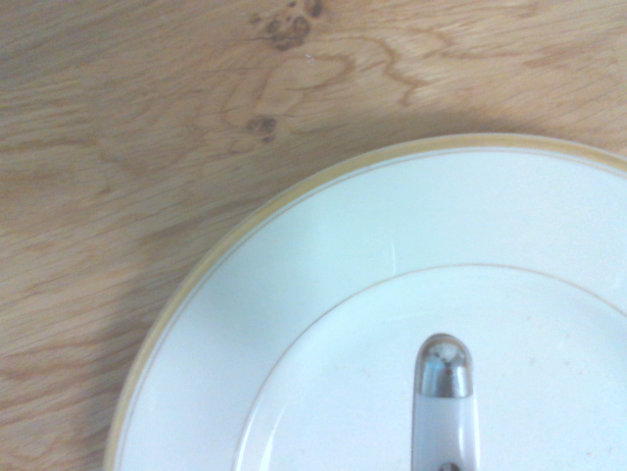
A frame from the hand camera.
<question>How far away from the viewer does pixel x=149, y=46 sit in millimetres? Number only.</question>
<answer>244</answer>
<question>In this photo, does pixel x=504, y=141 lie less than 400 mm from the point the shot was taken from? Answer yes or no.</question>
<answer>yes</answer>
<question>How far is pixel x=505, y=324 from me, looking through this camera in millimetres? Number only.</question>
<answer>233</answer>
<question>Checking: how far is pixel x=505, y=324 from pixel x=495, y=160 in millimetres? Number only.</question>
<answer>66</answer>
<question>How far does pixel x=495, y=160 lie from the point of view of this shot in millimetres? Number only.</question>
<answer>212</answer>
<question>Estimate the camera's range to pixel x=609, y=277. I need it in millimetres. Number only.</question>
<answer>220</answer>
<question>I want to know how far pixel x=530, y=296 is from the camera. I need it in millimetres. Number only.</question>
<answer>229</answer>
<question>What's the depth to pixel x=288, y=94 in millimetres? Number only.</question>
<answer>242</answer>
